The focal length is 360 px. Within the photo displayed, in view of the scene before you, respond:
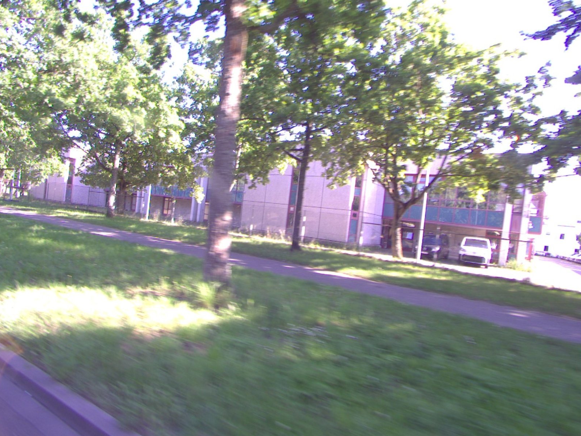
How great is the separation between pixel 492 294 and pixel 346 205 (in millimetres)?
19018

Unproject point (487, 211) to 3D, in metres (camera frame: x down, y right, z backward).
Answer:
(-0.49, 14.88, -26.93)

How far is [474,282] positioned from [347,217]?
1684cm

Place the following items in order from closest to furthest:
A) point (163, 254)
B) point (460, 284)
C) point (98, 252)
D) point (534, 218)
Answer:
1. point (98, 252)
2. point (163, 254)
3. point (460, 284)
4. point (534, 218)

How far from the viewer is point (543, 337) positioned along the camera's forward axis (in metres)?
5.47

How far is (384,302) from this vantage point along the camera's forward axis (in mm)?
6516

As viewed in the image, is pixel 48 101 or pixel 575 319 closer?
pixel 575 319

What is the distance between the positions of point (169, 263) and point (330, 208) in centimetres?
2111

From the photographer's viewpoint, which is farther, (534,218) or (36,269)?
(534,218)

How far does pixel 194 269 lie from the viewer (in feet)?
25.7

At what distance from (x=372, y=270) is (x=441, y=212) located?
20.4m

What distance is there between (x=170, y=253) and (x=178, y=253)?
3.15ft

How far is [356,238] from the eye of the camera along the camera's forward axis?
27.9 metres

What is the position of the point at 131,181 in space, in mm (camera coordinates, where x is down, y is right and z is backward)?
(-2265, -10213, -23291)

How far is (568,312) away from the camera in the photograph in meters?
7.67

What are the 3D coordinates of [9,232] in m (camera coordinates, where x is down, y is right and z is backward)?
(0.41, -8.15, -10.48)

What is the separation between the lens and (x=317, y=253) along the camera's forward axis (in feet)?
45.2

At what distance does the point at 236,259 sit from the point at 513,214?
77.4ft

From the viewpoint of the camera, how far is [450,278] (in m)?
11.2

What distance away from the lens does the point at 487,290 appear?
31.3 ft

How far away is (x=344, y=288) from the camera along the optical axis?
7869mm

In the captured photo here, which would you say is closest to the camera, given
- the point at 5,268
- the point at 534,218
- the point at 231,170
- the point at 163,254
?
the point at 231,170

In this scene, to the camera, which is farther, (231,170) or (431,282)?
(431,282)
